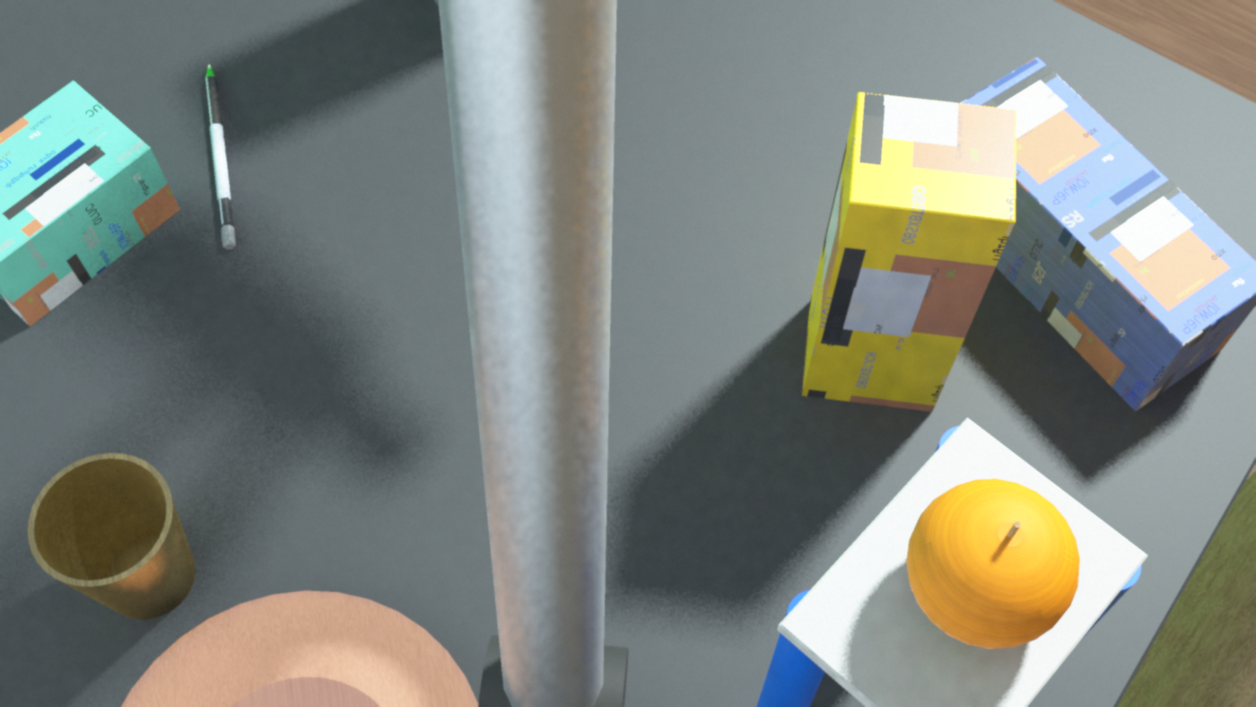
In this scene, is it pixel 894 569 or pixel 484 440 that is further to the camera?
pixel 894 569

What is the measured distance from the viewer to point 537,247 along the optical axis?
0.371 m

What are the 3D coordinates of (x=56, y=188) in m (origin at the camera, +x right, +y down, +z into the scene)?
(-0.326, -0.094, 0.822)

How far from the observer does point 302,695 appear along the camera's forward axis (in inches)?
29.37

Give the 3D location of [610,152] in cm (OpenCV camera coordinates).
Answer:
(-0.4, -5.1, 36.6)

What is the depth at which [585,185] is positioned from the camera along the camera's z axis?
36.1 cm

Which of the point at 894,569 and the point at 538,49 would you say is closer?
the point at 538,49

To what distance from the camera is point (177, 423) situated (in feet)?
2.703

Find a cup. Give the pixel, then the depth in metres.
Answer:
(113,535), 0.772 metres

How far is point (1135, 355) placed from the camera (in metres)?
0.800

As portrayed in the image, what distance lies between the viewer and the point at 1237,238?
887mm

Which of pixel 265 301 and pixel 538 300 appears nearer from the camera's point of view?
pixel 538 300

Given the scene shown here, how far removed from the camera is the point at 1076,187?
0.806m

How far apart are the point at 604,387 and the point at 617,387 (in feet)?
1.311

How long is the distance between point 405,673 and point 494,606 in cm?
6.0

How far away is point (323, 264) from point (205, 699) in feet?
0.887

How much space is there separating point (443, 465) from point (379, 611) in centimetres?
9.6

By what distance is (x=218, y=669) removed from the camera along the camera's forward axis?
745 mm
